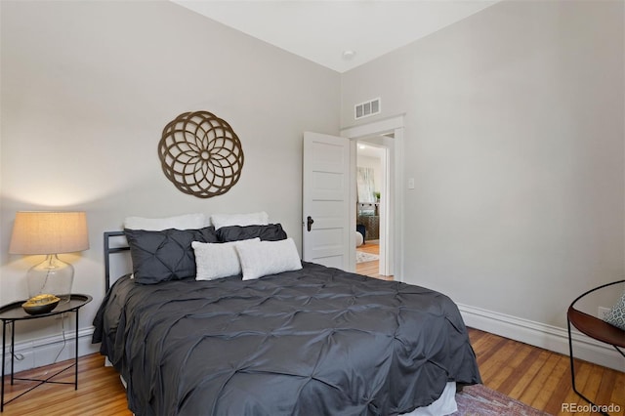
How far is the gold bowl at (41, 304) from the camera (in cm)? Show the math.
Edge pixels: (22, 307), (60, 299)
Physical size ≈ 23.9 cm
Size in the image = √((60 - 22)² + (307 - 299)²) = 39 px
Focal length ≈ 300 px
Depth = focal length × physical size / size in the image = 300 × 23.9 / 39 = 183.8 cm
